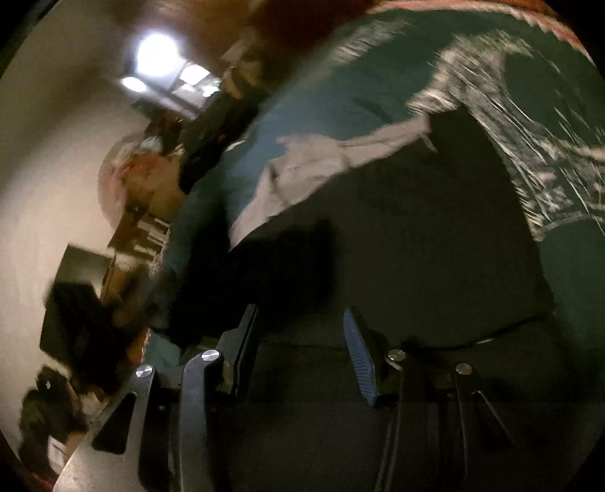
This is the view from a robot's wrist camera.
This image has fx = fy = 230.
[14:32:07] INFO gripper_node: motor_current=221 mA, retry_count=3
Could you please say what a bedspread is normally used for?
Covering a bed
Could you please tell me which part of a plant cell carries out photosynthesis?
The chloroplast
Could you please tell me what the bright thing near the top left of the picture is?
A glowing light
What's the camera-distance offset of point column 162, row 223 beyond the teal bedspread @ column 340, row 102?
Approximately 126.9 cm.
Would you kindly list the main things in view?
A gripper, dark fabric, a pale cloth, a patterned teal bedspread, a bright light and some blurry clutter are in view.
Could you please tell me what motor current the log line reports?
221 mA
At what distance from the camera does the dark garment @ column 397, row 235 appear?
18.0 cm, roughly.
